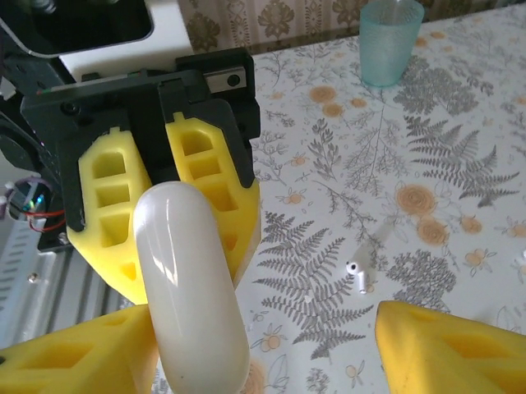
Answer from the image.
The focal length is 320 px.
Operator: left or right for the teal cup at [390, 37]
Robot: right
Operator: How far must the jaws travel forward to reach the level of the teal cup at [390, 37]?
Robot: 36.9 cm
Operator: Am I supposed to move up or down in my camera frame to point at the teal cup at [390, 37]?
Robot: up
